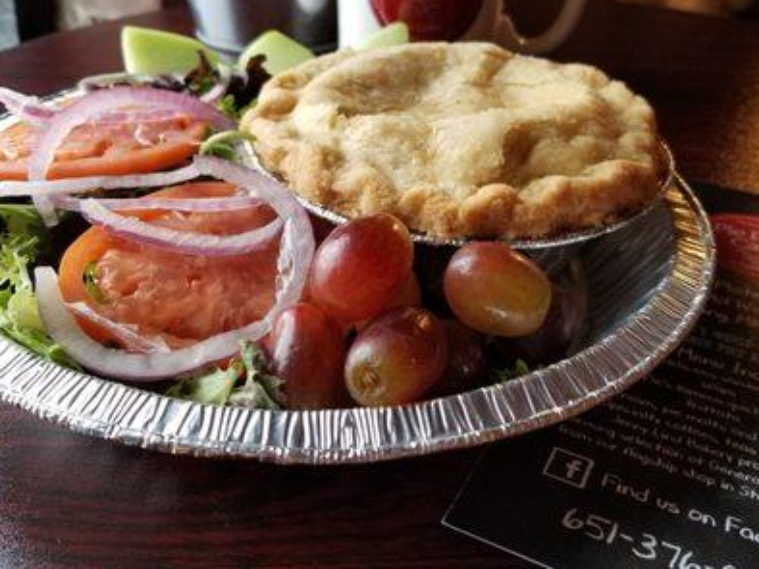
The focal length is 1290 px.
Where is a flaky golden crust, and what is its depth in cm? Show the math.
Position in the image: (459, 139)
Endpoints: (243, 120), (655, 159)
Span in the image = √((655 − 243)² + (159 − 120)²) = 414 px
Actual span ≈ 13.8 cm
Depth = focal length × actual span ÷ span in the image = 1290 × 13.8 ÷ 414 = 43.0 cm
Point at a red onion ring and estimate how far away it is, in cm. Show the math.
Position in the image: (214, 344)
Endpoints: (74, 359), (311, 224)
Span in the image = √((311 − 74)² + (359 − 224)²) = 273 px
Actual span ≈ 7.8 cm
Depth = focal length × actual span ÷ span in the image = 1290 × 7.8 ÷ 273 = 36.9 cm
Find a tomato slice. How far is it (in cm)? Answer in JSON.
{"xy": [95, 149], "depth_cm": 42.9}
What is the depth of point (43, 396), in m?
0.34
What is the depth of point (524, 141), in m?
0.43
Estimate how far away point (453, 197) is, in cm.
40.6
